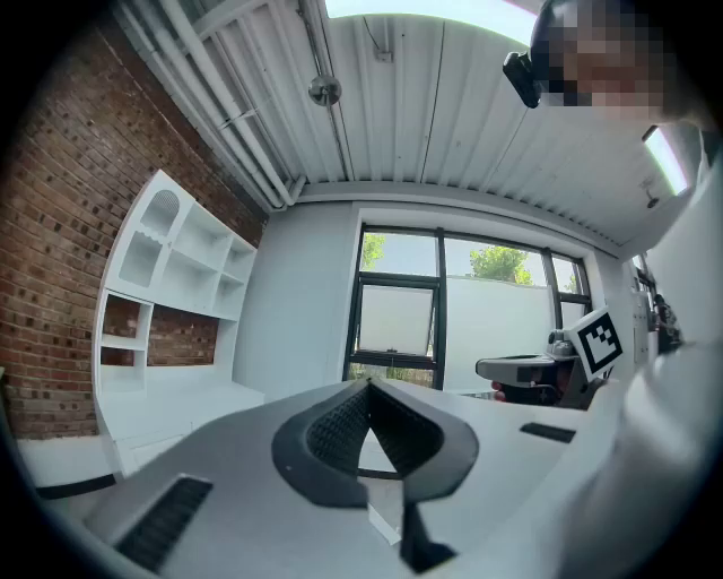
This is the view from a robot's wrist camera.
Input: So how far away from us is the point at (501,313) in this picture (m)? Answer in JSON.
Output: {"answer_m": 1.56}
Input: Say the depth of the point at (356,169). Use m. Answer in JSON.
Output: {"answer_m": 1.61}
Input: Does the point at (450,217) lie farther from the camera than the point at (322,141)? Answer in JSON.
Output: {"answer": true}
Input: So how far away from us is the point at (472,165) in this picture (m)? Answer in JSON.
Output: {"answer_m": 1.30}
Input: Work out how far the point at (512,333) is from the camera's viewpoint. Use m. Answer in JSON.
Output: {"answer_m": 1.49}
